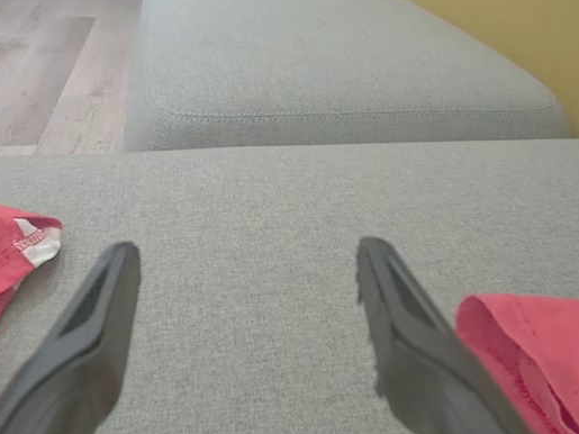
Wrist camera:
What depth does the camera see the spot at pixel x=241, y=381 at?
24.8 centimeters.
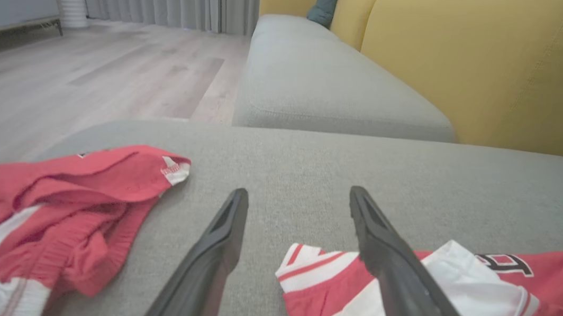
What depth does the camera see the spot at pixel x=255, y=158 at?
32.7 centimeters.
